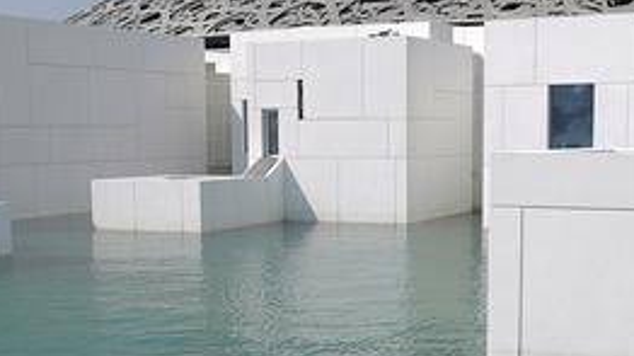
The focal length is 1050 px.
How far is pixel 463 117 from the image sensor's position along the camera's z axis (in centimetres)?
3093

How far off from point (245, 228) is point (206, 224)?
1641 mm

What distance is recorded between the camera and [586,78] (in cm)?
2609

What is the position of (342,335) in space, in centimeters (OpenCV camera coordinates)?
(34, 207, 1374)

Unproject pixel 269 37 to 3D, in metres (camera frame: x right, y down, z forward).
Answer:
(-1.61, -4.84, 36.72)

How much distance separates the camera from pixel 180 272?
1958cm

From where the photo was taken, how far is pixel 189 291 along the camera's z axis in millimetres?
17328

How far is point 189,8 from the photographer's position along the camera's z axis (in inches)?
1993

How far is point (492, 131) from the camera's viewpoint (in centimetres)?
2736

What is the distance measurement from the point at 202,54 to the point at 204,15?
41.6 ft

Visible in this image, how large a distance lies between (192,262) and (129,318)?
19.2ft

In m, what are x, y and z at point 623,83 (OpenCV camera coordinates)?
(7.58, -2.34, 25.74)

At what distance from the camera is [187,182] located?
86.1ft

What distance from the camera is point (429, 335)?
13687 mm

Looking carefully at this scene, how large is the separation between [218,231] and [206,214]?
65cm

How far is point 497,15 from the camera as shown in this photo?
138 feet

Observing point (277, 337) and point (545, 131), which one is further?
point (545, 131)

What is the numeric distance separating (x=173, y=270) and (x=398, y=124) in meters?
10.1

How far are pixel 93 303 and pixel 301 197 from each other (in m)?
13.8
